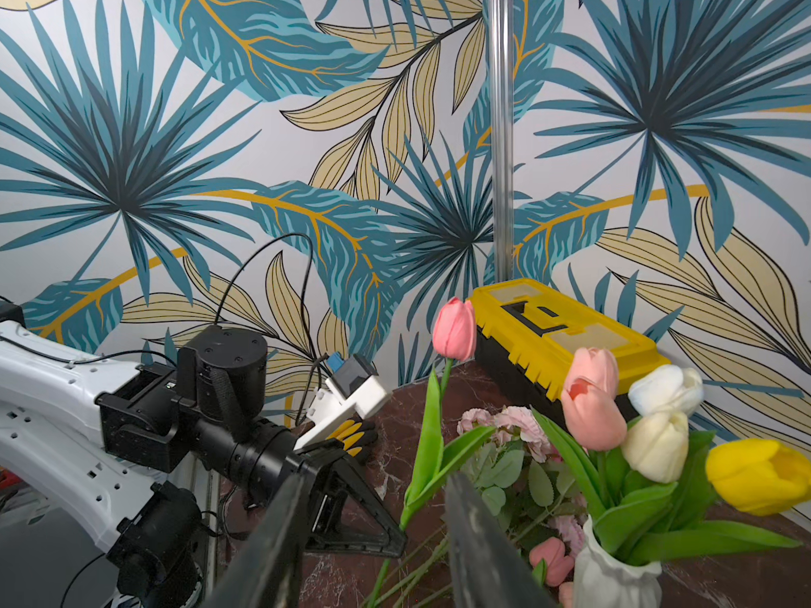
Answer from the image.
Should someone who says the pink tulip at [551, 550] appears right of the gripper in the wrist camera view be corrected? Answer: no
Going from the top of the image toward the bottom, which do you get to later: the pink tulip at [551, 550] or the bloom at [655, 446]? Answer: the pink tulip
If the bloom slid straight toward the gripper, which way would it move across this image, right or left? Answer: left
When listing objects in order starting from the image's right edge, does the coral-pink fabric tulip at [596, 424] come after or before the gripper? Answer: before
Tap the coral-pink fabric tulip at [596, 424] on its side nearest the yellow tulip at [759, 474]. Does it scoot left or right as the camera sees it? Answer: left
